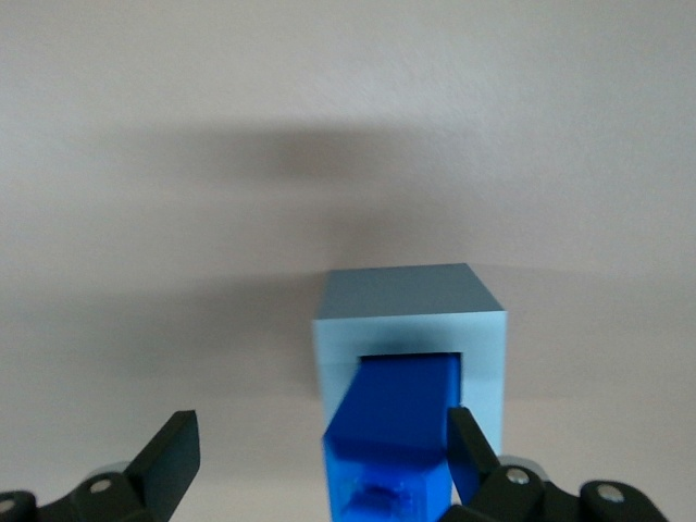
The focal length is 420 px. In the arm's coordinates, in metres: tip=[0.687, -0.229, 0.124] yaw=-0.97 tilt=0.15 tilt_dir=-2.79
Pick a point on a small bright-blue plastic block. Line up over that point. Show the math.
Small bright-blue plastic block: pixel (385, 437)
Spot straight below the gripper: (337, 339)
Gap right in the image: about 0.021 m
Gap up in the image: about -0.011 m
Image right, in the arm's axes = (cos(yaw), sin(yaw)) = (cos(-0.97), sin(-0.97)) = (0.565, -0.825)
Image up, in the arm's axes = (-sin(yaw), cos(yaw)) = (0.825, 0.565)
Move = gap right * image right + gap up * image up = 0.021 * (0.565, -0.825) + (-0.011) * (0.825, 0.565) = (0.003, -0.024) m
Target = tip + move = (0.687, -0.229) + (0.003, -0.024) = (0.690, -0.253) m
Distance to move = sqrt(0.003^2 + (-0.024)^2) = 0.024 m
Lined up to begin with (within 0.02 m)? 0.024 >= 0.02, so no
